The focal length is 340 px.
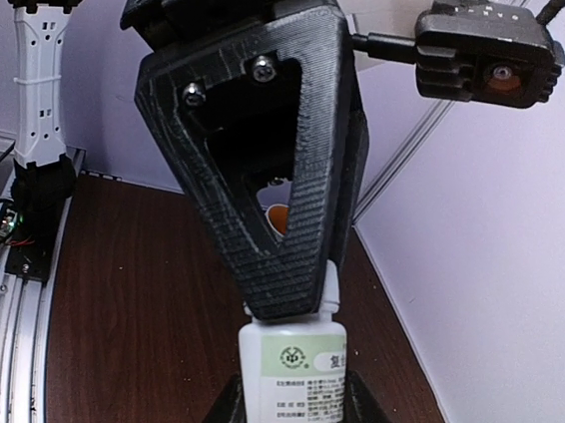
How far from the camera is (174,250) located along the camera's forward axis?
1.868 feet

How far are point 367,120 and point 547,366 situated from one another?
66.1 cm

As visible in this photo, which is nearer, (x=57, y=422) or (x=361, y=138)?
(x=361, y=138)

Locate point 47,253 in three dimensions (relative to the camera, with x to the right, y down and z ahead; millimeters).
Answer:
(-352, 65, 421)

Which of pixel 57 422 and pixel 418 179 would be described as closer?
pixel 57 422

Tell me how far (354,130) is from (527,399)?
67.7cm

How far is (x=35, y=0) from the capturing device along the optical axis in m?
0.244

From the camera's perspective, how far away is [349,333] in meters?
0.636

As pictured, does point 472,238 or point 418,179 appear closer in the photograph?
point 472,238

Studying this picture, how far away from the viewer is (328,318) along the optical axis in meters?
0.081

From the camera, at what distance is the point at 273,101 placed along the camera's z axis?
9.2cm

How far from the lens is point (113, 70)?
1.714 feet

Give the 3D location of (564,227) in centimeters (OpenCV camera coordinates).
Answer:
(53.2, 3.4, 48.5)

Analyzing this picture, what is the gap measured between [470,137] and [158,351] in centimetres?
76.9

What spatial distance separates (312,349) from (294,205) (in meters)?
0.034

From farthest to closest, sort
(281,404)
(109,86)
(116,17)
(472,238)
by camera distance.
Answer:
(472,238) → (109,86) → (116,17) → (281,404)

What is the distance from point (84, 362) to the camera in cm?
35.7

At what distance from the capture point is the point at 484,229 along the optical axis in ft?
2.078

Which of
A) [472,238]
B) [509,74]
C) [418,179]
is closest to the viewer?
[509,74]

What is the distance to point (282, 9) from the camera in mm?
81

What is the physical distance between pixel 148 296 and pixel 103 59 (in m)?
0.415

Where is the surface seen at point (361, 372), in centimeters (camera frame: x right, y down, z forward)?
(14.7, 30.3, 57.5)
